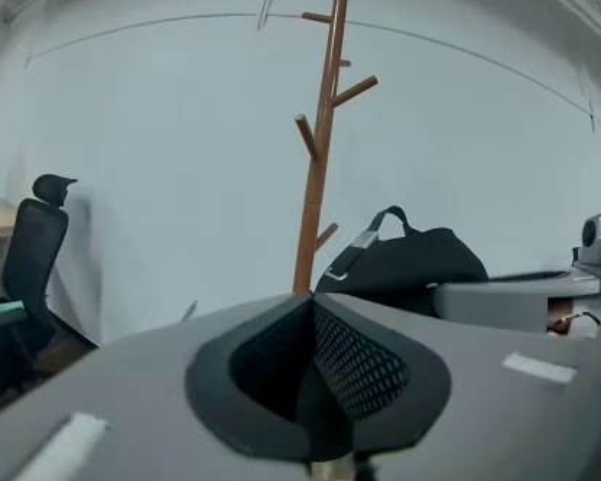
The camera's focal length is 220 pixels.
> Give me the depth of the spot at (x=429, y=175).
839 millimeters.
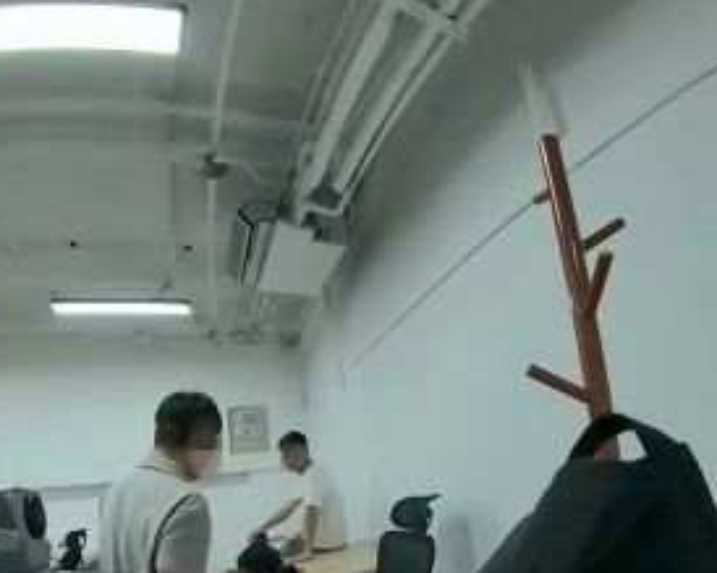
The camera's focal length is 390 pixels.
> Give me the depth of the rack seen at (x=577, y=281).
463 millimeters.
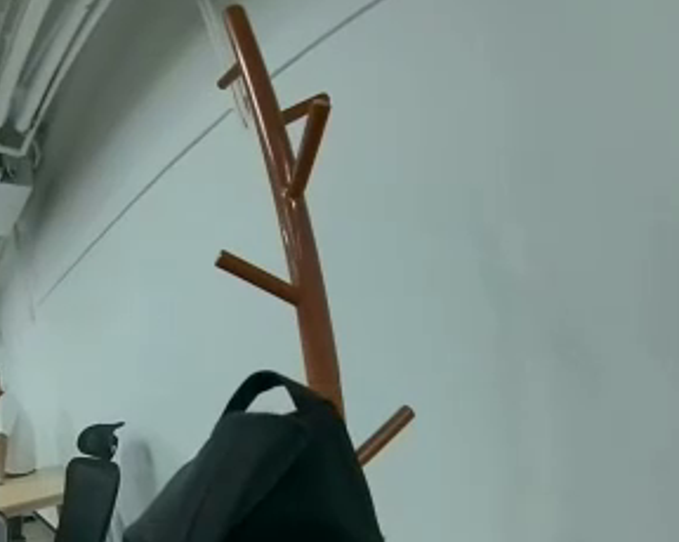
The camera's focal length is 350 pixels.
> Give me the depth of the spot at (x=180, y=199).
1292 millimeters.
